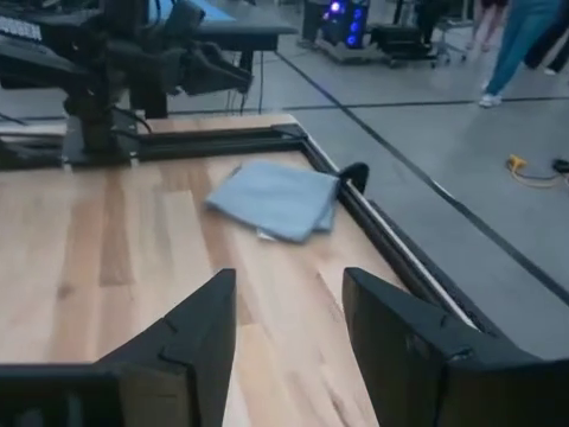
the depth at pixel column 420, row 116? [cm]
325.8 cm.
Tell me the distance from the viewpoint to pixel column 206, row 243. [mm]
Its depth is about 506 mm.
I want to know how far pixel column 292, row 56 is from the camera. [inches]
Pixel column 292, row 56 sits about 174.0 in away.
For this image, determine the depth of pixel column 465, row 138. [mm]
Roughly 3003 mm from the viewpoint.
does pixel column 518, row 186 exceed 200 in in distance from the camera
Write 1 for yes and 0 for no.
0
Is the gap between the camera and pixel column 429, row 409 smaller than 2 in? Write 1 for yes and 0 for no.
0
